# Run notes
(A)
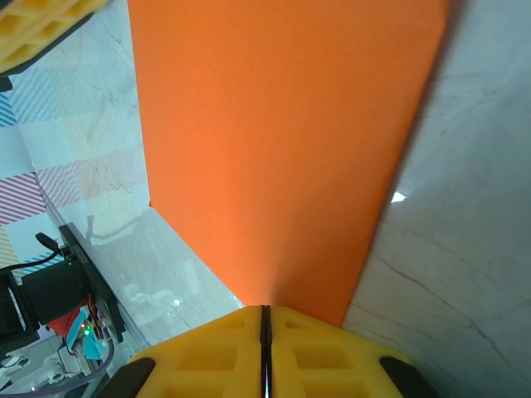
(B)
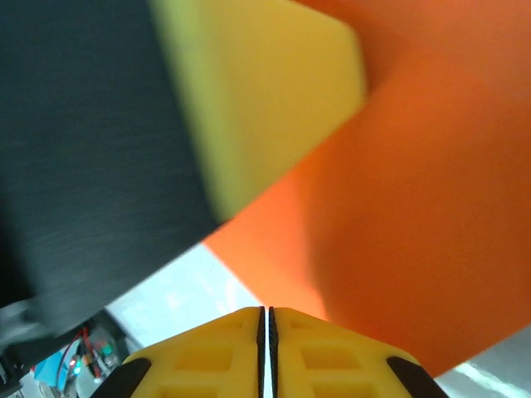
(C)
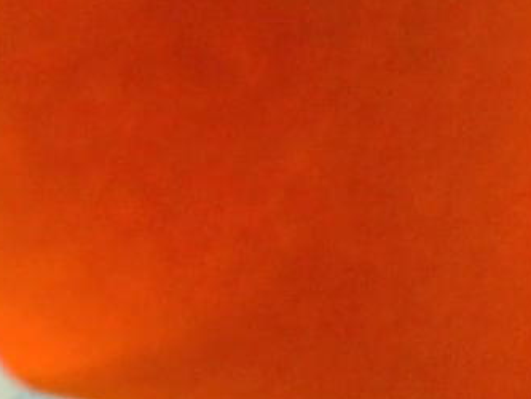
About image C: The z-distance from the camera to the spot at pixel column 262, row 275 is 0.075 m.
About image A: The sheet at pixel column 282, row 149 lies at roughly 0.070 m from the camera.
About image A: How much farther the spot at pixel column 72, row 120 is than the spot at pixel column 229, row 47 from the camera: 0.143 m.
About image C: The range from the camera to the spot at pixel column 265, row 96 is 0.067 m.
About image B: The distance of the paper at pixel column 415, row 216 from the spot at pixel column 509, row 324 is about 0.028 m.
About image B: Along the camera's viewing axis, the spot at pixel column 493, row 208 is 0.060 m out.
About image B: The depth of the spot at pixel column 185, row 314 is 0.174 m.
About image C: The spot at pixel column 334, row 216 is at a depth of 0.067 m.
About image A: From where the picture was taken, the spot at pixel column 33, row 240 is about 0.627 m away.
